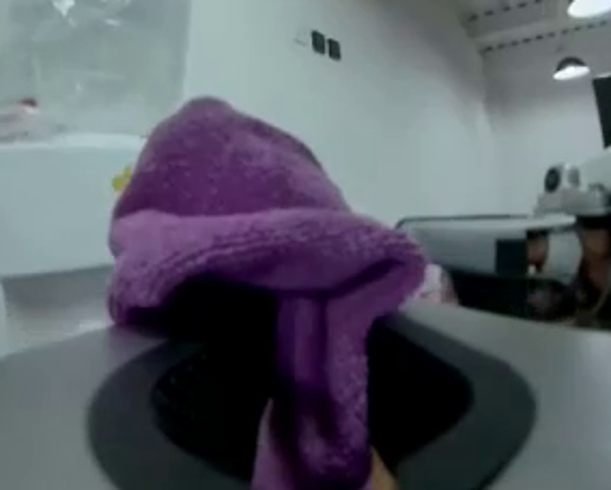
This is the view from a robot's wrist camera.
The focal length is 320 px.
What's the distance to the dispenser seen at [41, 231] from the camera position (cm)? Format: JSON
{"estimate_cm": 20.3}
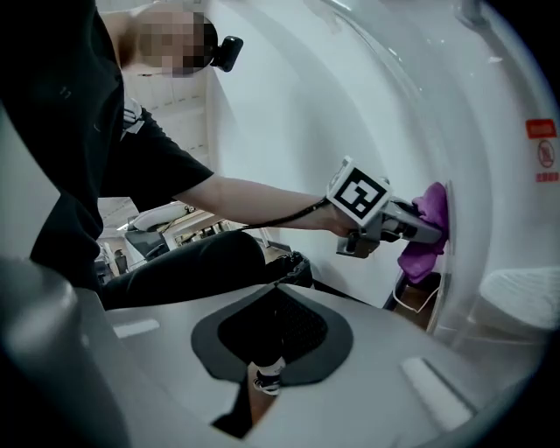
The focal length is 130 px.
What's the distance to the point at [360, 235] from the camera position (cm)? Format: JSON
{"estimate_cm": 18.7}
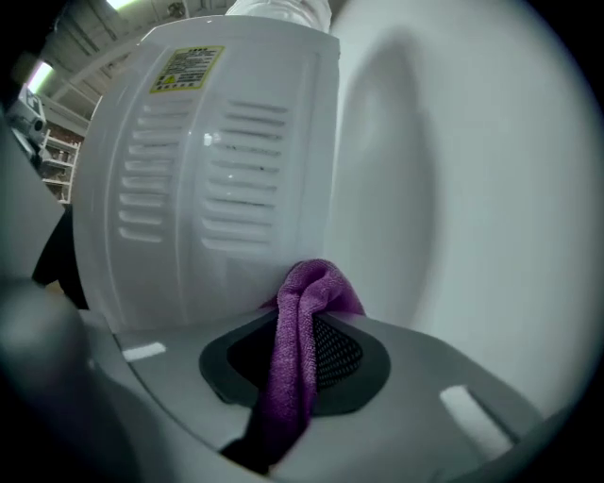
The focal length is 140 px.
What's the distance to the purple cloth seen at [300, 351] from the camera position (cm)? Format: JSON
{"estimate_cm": 7.6}
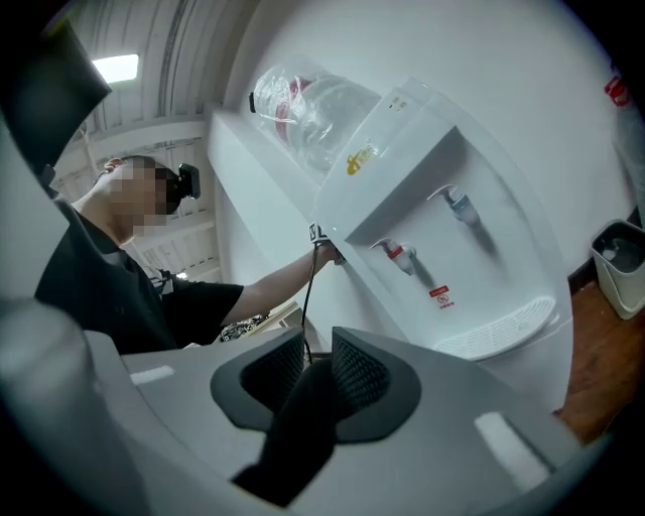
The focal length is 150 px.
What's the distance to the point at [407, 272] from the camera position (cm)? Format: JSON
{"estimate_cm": 20.1}
